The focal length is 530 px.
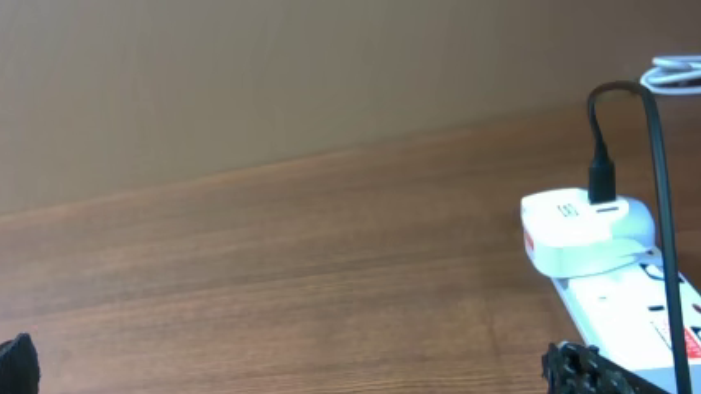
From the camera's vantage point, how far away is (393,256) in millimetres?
433

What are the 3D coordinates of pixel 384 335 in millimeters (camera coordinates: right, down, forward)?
(22, 91, 361)

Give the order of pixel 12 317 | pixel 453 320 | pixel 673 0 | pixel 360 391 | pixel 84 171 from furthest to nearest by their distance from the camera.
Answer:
pixel 84 171 > pixel 673 0 > pixel 12 317 > pixel 453 320 > pixel 360 391

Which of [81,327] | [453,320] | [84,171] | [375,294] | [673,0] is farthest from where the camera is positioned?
[84,171]

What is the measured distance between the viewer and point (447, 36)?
1.889ft

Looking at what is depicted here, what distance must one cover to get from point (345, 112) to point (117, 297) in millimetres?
315

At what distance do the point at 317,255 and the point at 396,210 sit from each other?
0.087m

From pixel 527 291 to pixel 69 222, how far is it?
50.5 cm

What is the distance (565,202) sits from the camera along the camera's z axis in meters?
0.353

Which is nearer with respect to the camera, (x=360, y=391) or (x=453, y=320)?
(x=360, y=391)

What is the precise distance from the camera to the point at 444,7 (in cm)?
56.1

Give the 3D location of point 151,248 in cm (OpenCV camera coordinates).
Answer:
(-19.7, 5.1, 51.2)

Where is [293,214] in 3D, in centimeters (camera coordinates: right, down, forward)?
(-5.8, 1.7, 52.3)

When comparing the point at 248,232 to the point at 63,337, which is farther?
the point at 248,232

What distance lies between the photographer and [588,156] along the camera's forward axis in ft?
1.687

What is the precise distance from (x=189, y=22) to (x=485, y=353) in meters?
0.440

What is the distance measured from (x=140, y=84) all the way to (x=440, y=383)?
45.9 centimetres

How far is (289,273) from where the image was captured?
1.440ft

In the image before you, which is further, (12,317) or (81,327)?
(12,317)

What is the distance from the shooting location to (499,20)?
1.870 feet

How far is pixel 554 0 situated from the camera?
56.3 centimetres

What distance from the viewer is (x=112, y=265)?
50.1 centimetres

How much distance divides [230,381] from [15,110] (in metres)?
0.462
